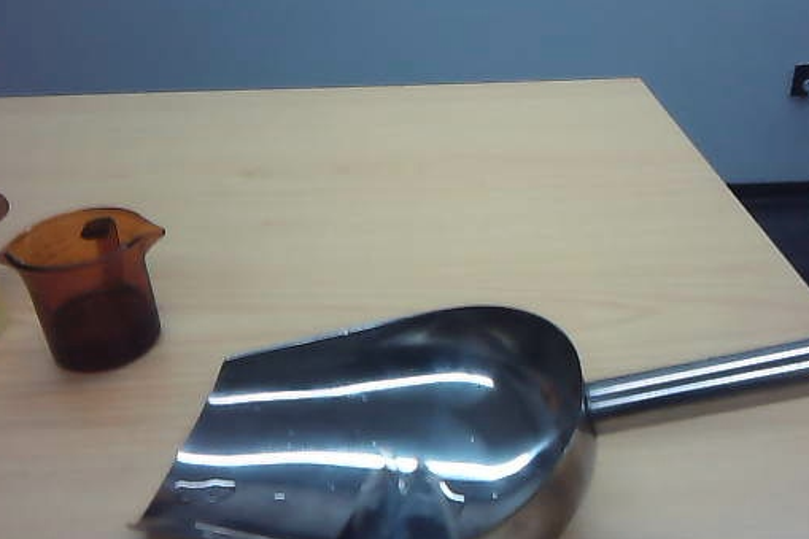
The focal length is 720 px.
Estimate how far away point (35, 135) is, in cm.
61.1
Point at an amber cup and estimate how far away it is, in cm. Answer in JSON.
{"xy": [85, 286], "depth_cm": 32.6}
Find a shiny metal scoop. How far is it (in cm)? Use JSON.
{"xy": [417, 431], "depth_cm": 28.9}
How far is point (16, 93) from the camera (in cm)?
174.1
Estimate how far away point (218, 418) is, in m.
0.304
